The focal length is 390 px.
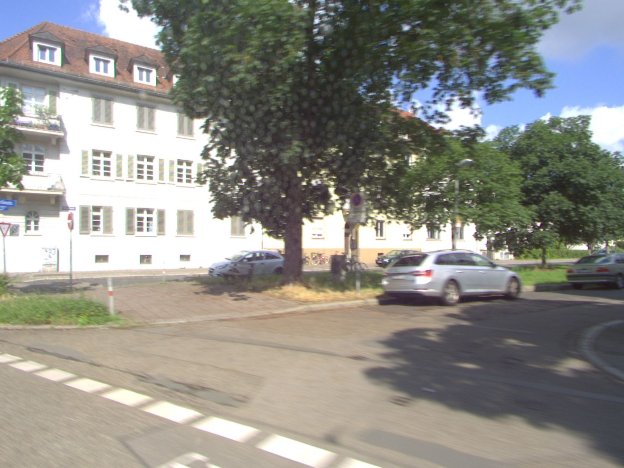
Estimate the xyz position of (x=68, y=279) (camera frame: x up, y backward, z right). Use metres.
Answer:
(-2.17, -19.08, -12.17)

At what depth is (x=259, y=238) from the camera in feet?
98.0

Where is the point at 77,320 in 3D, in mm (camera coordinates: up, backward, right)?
(-1707, -7820, -4810)

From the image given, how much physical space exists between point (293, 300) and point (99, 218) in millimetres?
18463

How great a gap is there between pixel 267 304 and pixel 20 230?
1722 cm

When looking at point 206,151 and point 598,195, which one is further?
point 598,195

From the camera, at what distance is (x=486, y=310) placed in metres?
9.51

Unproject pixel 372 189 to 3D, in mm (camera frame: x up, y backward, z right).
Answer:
(1649, -15301, 2323)

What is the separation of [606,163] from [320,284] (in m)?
21.6

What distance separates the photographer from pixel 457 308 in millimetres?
9681

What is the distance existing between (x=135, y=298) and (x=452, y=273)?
8.73 m

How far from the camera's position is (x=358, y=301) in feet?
36.3

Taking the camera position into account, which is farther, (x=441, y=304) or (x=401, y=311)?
(x=441, y=304)

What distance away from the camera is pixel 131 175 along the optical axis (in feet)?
81.1

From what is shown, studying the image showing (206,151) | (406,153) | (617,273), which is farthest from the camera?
(617,273)

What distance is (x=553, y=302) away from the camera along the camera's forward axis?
446 inches

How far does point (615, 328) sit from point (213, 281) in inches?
486

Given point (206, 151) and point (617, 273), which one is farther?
point (617, 273)

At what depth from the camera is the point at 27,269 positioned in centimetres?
2181

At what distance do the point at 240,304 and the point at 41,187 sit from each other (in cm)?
1880

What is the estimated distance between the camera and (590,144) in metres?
22.9

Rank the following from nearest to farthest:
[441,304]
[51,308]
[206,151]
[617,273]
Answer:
[51,308] → [206,151] → [441,304] → [617,273]

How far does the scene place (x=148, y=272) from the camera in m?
22.3
